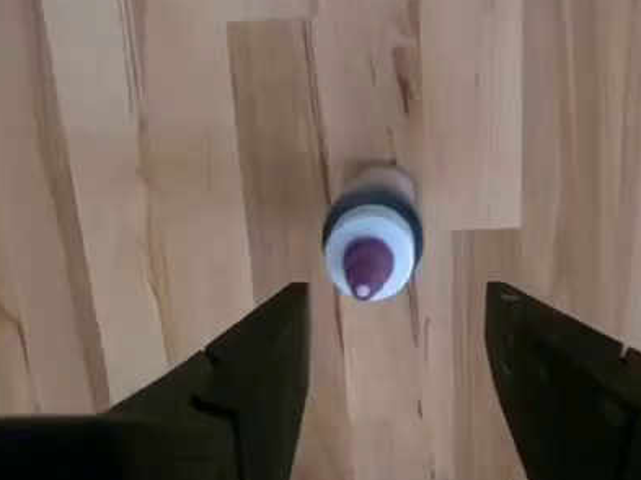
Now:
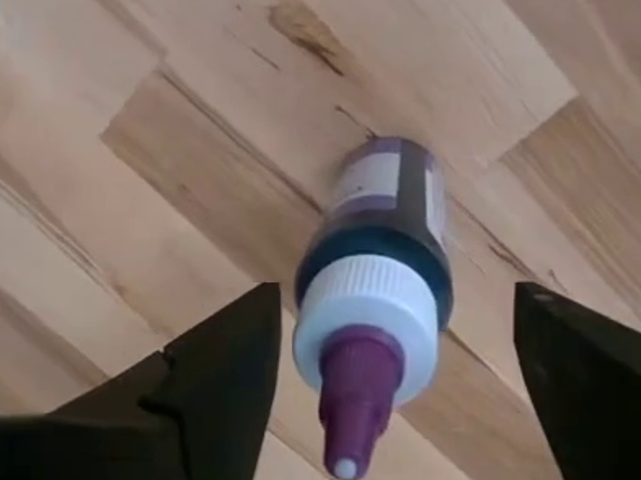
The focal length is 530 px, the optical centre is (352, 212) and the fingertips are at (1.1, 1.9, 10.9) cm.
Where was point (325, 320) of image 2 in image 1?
[352, 232]
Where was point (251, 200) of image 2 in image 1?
[288, 142]
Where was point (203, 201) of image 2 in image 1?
[257, 118]
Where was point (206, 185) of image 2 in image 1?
[269, 111]
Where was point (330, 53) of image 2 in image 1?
[411, 96]
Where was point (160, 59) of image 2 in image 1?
[310, 16]
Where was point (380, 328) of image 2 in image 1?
[385, 247]
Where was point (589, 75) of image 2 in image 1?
[532, 223]
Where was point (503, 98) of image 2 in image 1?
[480, 198]
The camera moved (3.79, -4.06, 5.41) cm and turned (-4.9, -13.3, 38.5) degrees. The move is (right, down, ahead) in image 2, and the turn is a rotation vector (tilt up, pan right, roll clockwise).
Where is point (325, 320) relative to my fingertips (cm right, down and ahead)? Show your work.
In image 1: (352, 232)
Lens distortion: small
Corrected for the turn = (352, 232) rotated by (4.9, 13.3, -38.5) degrees = (466, 144)
Disparity in y = 144 − 320 = -176 px
Pixels from centre = 144 − 212 = -68 px
Depth = (focal length × move down − pixels from centre × move ahead) ÷ disparity = (530 × (-4.06) − (-68) × 5.41) ÷ (-176) = (-2151.8 − (-367.88)) ÷ (-176) = -1783.92 ÷ (-176) = 10.1 cm
Right of the camera = (x − centre x) × depth ÷ focal length = (325 − 352) × 10.1 ÷ 530 = -0.5 cm
Down from the camera = (y − centre y) × depth ÷ focal length = (320 − 212) × 10.1 ÷ 530 = 2.1 cm
From the fingertips = (right, down, depth) − fingertips = (-0.5, 2.1, 10.1) − (1.1, 1.9, 10.9) = (-1.6, 0.2, -0.8) cm
Between the fingers? yes
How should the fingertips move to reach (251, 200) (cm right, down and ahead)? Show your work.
In image 1: (288, 142)
Lens distortion: small
Corrected for the turn = (288, 142) rotated by (4.9, 13.3, -38.5) degrees = (358, 115)
Disparity in x = 358 − 251 = 107 px
Pixels from centre = 358 − 352 = 6 px
Depth = (focal length × move right − pixels from centre × move ahead) ÷ disparity = (530 × 3.79 − 6 × 5.41) ÷ 107 = (2008.7 − 32.46) ÷ 107 = 1976.24 ÷ 107 = 18.5 cm
Right of the camera = (x − centre x) × depth ÷ focal length = (251 − 352) × 18.5 ÷ 530 = -3.5 cm
Down from the camera = (y − centre y) × depth ÷ focal length = (200 − 212) × 18.5 ÷ 530 = -0.4 cm
From the fingertips = (right, down, depth) − fingertips = (-3.5, -0.4, 18.5) − (1.1, 1.9, 10.9) = (-4.6, -2.3, 7.6) cm
Between the fingers? no
